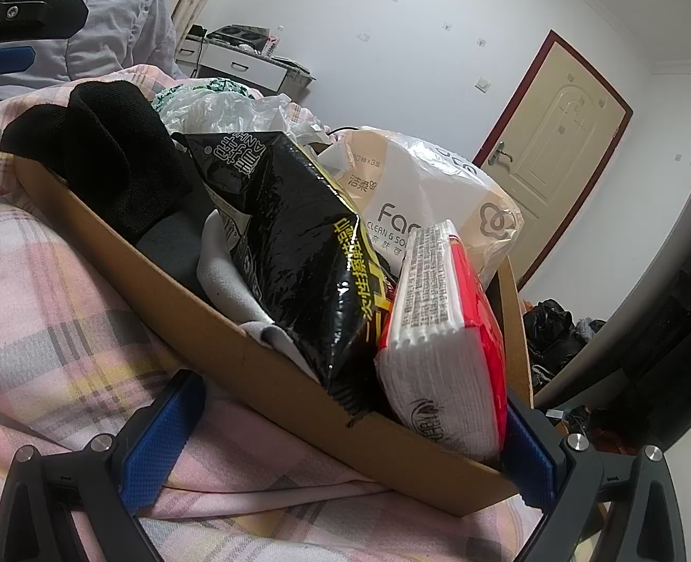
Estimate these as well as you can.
Calculate the distance from the spot at pixel (327, 256) to the spot at pixel (361, 410). Report lengths in mm. A rough figure will do.
=> 46
Can you tell me which is farther away, the spot at pixel (499, 109) or the spot at pixel (133, 208)?
=> spot at pixel (499, 109)
How far off is the spot at pixel (405, 68) from the spot at pixel (543, 390) (mm)? A rough figure will do.
=> 2213
The spot at pixel (543, 390) vs the spot at pixel (361, 410): is the first one nearer the camera? Yes or no?
=> no
Give the depth of the spot at pixel (327, 256) relative to the camera. Report lengths in mm. A rough figure will do.
=> 97
camera-to-spot at pixel (405, 68) minus camera-to-spot at pixel (322, 241) (mm)? A rough figure will do.
=> 1869
